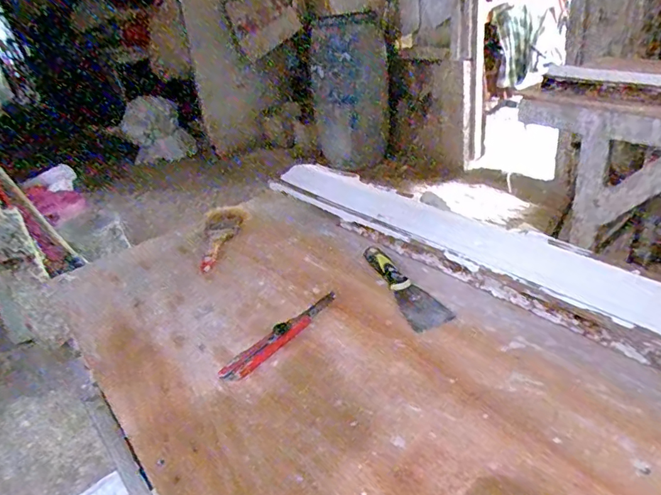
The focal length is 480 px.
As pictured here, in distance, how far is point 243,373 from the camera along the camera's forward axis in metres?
0.571

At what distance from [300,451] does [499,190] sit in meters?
2.594

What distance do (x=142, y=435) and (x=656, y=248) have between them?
88.31 inches

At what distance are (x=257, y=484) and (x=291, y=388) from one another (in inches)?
4.55

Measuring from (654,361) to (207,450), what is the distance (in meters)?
0.477

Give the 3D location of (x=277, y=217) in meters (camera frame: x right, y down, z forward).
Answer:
(-0.099, -0.056, 0.896)

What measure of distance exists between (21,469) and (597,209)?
1.904 metres

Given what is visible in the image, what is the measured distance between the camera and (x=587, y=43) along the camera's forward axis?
2138 millimetres

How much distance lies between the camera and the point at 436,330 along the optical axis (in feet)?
1.986

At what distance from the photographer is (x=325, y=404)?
20.41 inches

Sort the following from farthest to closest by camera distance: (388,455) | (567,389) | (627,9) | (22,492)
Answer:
(627,9)
(22,492)
(567,389)
(388,455)

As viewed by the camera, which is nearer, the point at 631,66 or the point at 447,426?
the point at 447,426

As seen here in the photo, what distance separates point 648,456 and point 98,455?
149.4 centimetres

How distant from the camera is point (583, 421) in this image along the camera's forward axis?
0.476 m

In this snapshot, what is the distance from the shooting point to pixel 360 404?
1.690 feet

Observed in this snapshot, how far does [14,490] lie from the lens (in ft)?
4.560

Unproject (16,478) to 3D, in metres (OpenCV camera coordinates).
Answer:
(-0.941, 0.692, 1.433)

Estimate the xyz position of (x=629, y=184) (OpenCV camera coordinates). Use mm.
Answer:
(827, -175, 1338)

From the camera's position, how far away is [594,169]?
1.391 meters

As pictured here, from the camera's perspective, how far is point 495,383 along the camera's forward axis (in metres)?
0.524

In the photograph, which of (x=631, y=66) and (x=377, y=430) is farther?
(x=631, y=66)

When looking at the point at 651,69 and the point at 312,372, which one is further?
the point at 651,69

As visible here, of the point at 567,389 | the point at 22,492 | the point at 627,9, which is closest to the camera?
the point at 567,389
